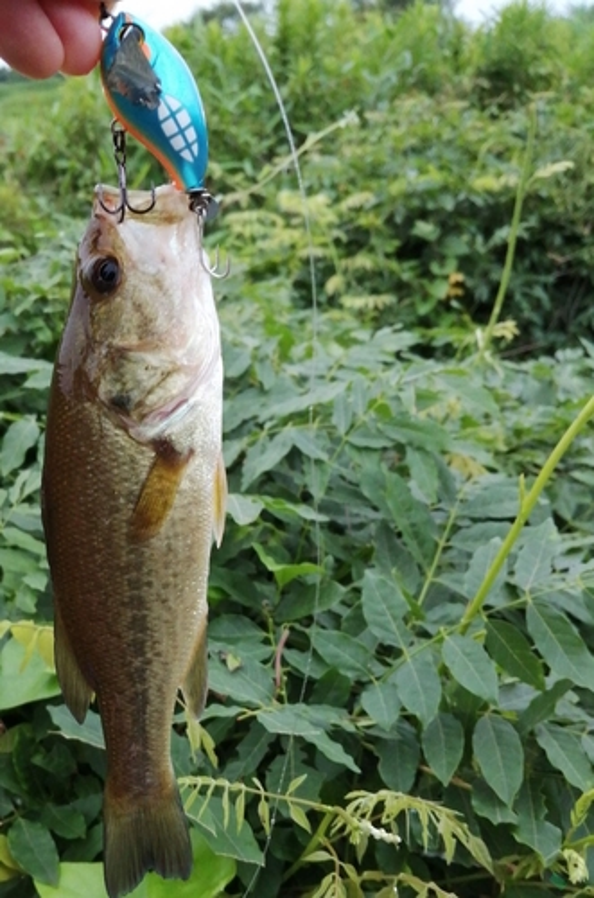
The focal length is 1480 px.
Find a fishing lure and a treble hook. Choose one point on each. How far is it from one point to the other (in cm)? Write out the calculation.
Fishing lure: at (157, 114), depth ≈ 40.4 cm
Treble hook: at (122, 176), depth ≈ 41.2 cm
Offset across the image ≈ 1.9 cm
Depth offset = 41.2 - 40.4 = 0.8 cm
Straight-line distance = sqrt(offset across the image^2 + depth offset^2) = sqrt(1.9^2 + 0.8^2) = 2.1 cm
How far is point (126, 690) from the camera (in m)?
0.439
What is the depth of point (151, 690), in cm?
44.2
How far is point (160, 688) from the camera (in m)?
0.443
